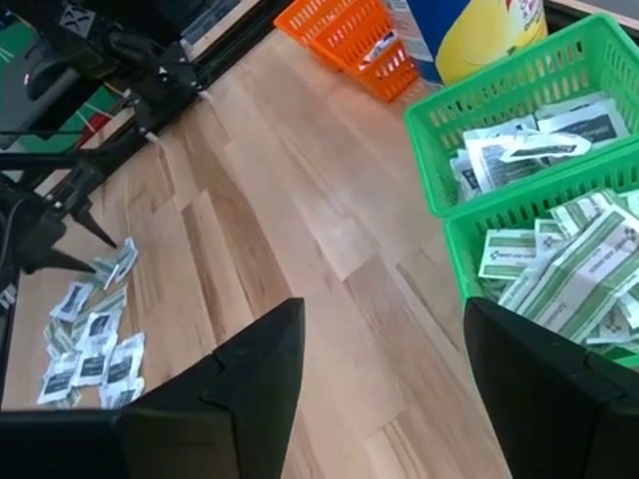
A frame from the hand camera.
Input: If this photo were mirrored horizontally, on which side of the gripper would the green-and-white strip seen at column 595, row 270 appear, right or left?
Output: left
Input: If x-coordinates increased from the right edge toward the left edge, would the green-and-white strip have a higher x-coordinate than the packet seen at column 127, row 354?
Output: no
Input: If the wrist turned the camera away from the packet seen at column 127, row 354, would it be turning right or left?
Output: right
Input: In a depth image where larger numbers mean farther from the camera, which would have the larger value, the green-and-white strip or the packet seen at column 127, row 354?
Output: the packet
